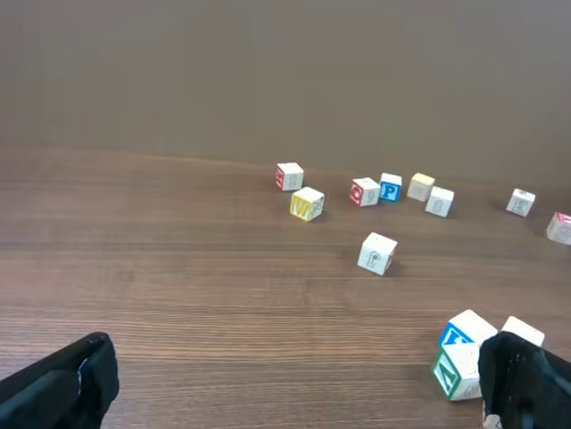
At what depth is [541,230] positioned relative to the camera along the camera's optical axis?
53.7 centimetres

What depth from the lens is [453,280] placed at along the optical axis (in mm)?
411

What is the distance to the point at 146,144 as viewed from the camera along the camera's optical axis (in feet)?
1.96

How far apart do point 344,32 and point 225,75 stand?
6.95 inches

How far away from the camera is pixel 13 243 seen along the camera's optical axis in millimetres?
386

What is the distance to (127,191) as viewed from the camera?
19.57 inches

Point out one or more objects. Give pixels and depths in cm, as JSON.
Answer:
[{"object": "letter block", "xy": [471, 346], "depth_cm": 29.1}]

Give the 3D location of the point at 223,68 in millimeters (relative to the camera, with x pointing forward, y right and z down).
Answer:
(546, -87, -204)

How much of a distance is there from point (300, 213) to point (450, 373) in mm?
261

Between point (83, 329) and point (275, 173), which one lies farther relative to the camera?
point (275, 173)

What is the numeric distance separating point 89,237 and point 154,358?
17.5cm

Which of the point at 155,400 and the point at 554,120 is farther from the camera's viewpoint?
the point at 554,120

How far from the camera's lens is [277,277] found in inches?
15.19

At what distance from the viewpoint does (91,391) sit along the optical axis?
86 mm

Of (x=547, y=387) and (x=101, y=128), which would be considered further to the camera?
(x=101, y=128)

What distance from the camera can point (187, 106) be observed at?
570 millimetres

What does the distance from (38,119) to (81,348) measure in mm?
595

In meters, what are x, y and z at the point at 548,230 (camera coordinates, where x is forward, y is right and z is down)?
(0.521, 0.371, 0.023)
